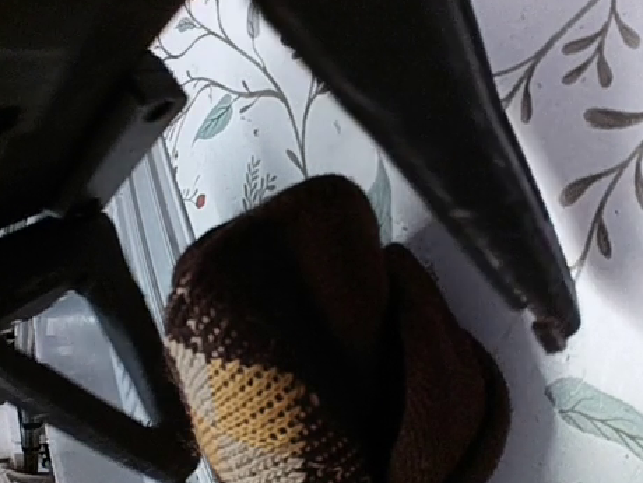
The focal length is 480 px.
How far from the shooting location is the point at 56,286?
109 mm

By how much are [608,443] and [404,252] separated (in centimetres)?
5.0

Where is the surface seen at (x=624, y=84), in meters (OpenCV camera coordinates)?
(0.053, -0.028, 0.069)

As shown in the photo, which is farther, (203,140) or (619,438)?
(203,140)

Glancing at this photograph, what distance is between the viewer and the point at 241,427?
0.07 m

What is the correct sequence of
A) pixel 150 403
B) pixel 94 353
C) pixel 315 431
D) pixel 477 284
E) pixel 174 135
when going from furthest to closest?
pixel 94 353 → pixel 174 135 → pixel 150 403 → pixel 477 284 → pixel 315 431

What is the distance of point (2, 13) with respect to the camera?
0.143 feet

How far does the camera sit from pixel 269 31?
158 mm

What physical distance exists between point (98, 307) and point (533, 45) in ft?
0.41

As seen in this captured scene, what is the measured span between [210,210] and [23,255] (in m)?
0.08

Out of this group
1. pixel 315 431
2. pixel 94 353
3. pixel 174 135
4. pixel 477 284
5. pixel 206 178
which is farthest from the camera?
pixel 94 353

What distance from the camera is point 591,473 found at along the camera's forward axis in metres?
0.07

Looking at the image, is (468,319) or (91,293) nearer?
(468,319)

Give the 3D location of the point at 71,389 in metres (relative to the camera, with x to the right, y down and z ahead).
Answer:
(-0.058, 0.033, 0.097)

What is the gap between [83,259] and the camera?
0.12 m

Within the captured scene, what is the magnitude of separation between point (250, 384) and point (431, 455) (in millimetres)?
30

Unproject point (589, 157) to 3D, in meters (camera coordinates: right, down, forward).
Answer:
(0.047, -0.015, 0.074)

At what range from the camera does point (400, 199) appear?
0.11 m

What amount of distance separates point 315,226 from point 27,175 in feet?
0.22

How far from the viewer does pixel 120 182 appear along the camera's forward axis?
12.0 centimetres

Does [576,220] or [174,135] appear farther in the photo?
[174,135]

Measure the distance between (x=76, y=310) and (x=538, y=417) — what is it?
371 mm

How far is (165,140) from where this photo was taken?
0.22 m
